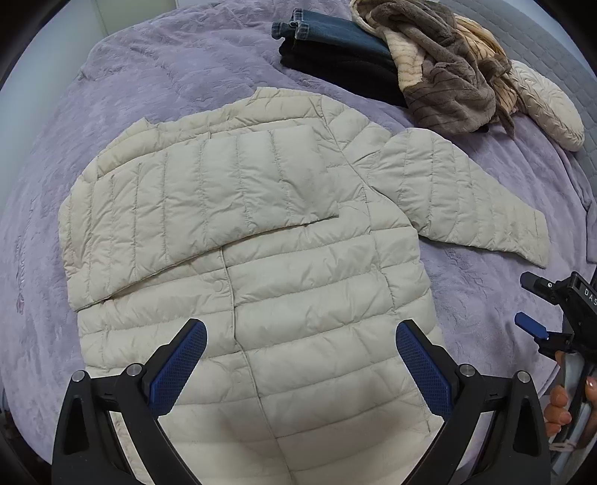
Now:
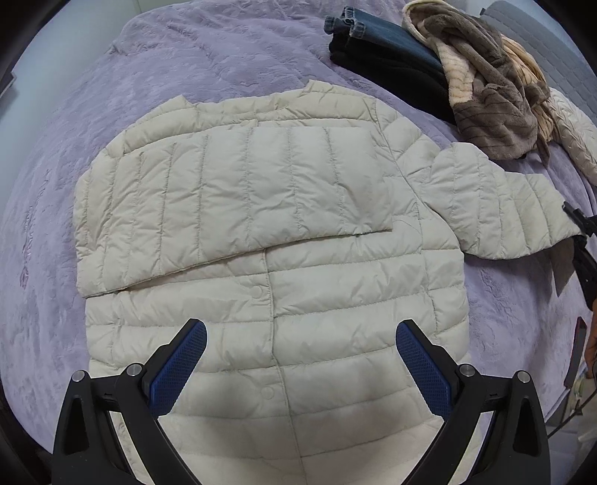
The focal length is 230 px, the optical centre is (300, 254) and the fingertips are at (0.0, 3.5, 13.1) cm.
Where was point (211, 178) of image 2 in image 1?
[172, 191]
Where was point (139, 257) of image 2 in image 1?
[118, 268]
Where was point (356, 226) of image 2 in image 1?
[303, 216]
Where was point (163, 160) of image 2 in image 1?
[131, 180]
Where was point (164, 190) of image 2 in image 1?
[134, 206]
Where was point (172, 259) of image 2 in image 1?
[145, 265]
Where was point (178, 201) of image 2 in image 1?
[146, 215]
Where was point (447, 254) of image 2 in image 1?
[398, 232]
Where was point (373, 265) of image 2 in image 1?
[322, 250]
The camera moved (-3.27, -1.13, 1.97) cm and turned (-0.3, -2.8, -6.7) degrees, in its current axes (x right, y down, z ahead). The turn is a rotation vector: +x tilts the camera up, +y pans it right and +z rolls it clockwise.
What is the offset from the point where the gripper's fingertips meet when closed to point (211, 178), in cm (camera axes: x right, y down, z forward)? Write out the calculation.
Same point in image 1: (172, 191)
Lens distortion: too large to triangulate
Depth ≈ 19.5 cm
Right of the camera ≈ -8.2 cm
Down from the camera ≈ -7.1 cm
From the fingertips = (right, down, depth) − fingertips = (-8.2, -7.1, 19.5) − (0.0, 3.5, 13.1) = (-8.2, -10.6, 6.4) cm
Between the fingers? no
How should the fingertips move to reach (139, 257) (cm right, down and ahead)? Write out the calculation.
Same point in image 1: (118, 268)
Lens distortion: too large to triangulate
Depth ≈ 17.6 cm
Right of the camera ≈ -14.9 cm
Down from the camera ≈ 0.3 cm
From the fingertips = (right, down, depth) − fingertips = (-14.9, 0.3, 17.6) − (0.0, 3.5, 13.1) = (-14.9, -3.2, 4.5) cm
Between the fingers? no
